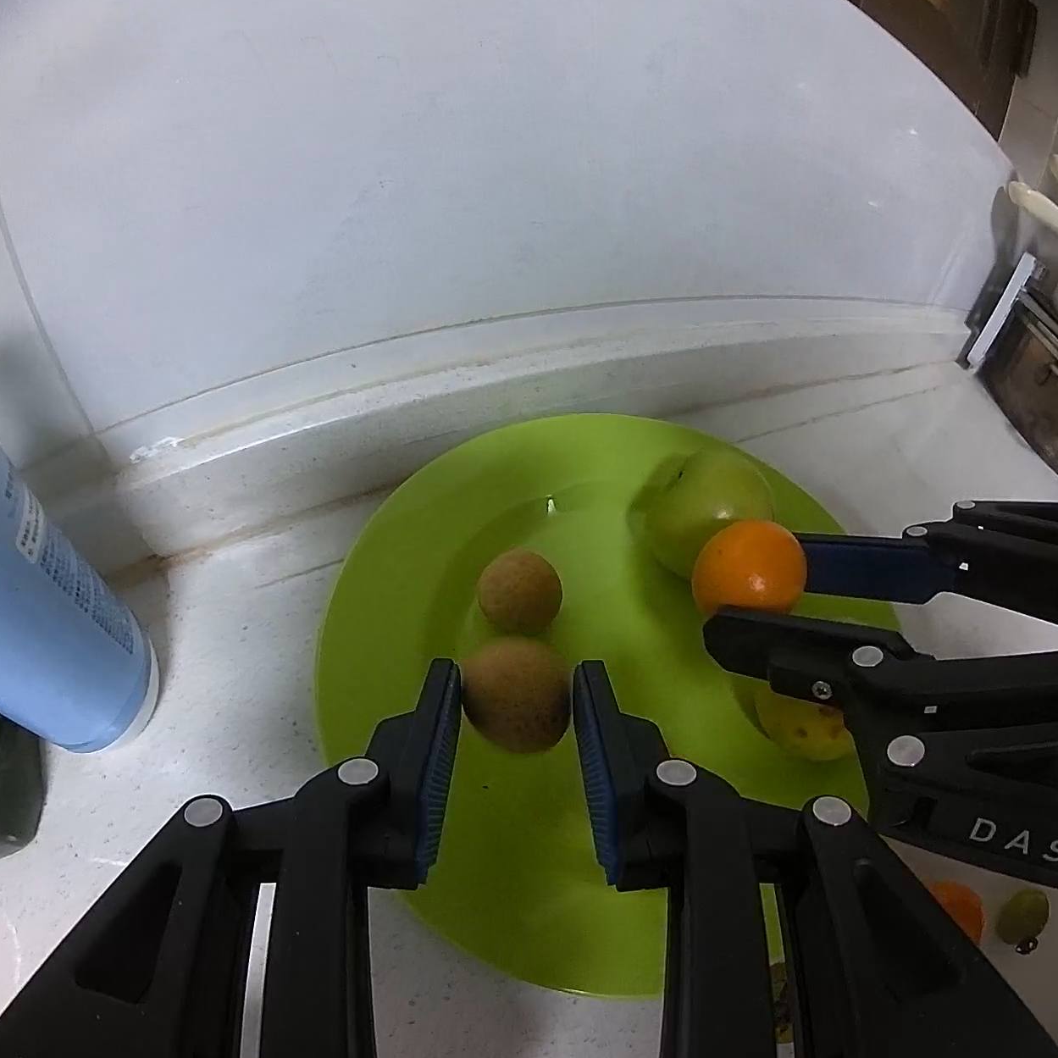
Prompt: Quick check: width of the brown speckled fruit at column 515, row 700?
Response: The width of the brown speckled fruit at column 515, row 700 is 2.3 cm.

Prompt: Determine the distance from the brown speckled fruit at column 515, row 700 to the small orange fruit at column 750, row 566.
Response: The brown speckled fruit at column 515, row 700 and the small orange fruit at column 750, row 566 sit about 7.0 cm from each other.

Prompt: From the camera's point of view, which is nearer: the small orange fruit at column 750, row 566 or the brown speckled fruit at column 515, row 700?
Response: Of the small orange fruit at column 750, row 566 and the brown speckled fruit at column 515, row 700, nearest the camera position is the brown speckled fruit.

